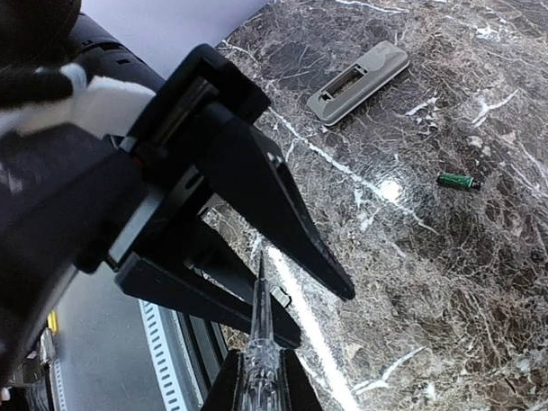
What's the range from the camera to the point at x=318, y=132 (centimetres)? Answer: 35.0cm.
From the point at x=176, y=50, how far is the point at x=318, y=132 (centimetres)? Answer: 41.0cm.
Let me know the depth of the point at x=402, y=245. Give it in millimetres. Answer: 257mm.
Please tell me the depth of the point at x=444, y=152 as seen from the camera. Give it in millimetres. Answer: 263mm.
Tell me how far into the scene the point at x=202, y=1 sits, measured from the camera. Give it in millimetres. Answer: 505mm.
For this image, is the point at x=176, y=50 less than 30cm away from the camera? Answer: Nope.
